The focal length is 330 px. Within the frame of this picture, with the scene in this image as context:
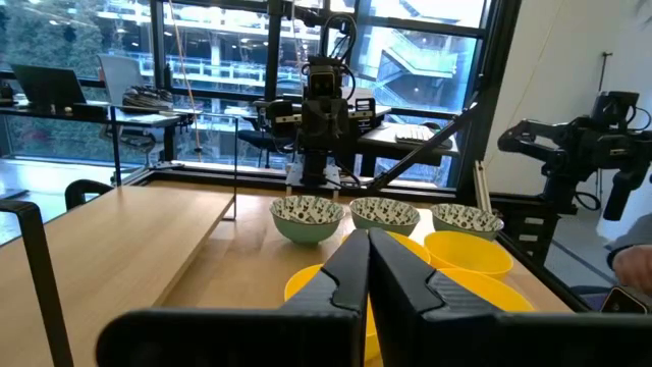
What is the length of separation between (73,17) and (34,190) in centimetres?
139.3

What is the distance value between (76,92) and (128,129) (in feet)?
1.892

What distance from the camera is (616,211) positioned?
707 millimetres

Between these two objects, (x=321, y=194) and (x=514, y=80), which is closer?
(x=321, y=194)

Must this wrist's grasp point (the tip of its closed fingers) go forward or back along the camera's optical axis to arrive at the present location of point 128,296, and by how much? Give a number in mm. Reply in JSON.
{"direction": "forward", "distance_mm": 207}

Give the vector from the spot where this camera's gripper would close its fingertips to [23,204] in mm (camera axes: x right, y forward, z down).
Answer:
(-172, 63, -10)

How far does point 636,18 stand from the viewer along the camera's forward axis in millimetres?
2411

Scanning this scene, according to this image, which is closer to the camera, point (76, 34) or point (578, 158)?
point (578, 158)

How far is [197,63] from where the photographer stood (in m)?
2.800

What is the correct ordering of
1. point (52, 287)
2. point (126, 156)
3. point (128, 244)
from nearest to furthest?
point (52, 287), point (128, 244), point (126, 156)

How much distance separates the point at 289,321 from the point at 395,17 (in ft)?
10.289

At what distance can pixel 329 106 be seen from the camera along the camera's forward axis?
592mm

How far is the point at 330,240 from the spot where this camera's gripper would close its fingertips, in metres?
0.440

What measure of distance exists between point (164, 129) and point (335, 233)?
1782 millimetres

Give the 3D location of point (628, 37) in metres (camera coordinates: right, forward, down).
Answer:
(2.240, 2.444, -1.117)

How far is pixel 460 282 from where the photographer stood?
0.408 meters

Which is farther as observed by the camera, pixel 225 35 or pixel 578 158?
pixel 225 35

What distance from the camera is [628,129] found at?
0.689 metres

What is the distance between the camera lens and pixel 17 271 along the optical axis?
33.2 cm

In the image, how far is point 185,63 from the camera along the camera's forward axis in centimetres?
279.5

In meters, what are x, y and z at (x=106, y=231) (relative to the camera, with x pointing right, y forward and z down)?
(-0.297, 0.436, 0.061)

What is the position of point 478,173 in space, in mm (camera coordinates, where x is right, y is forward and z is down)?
(327, 718, -28)

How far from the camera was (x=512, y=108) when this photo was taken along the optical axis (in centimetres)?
261.4

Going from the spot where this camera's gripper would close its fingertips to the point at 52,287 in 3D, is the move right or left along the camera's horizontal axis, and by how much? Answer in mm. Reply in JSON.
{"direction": "left", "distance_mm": 167}

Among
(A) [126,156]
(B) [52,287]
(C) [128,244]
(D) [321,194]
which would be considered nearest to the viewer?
(B) [52,287]

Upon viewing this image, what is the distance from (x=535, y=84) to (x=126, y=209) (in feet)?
9.625

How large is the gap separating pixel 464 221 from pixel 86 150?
3.226 metres
